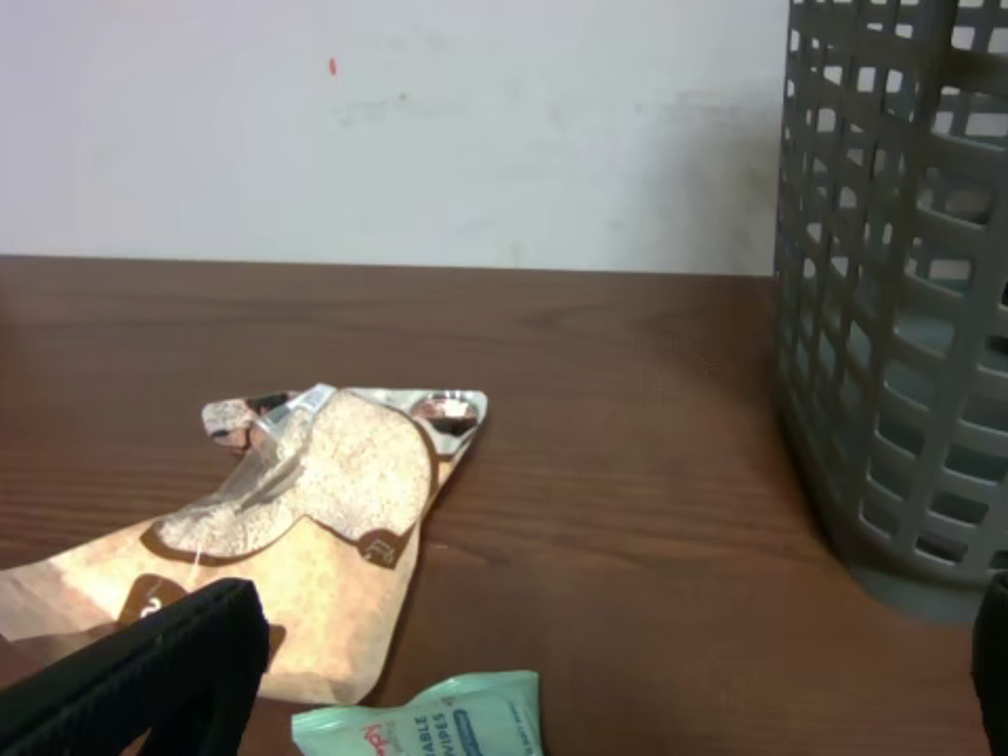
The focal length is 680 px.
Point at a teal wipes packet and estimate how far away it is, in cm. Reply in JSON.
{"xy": [471, 717], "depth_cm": 22.6}
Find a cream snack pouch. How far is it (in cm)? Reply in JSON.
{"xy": [303, 528], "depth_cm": 30.8}
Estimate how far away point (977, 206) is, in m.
0.209
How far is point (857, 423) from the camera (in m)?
0.280
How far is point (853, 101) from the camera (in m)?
0.252
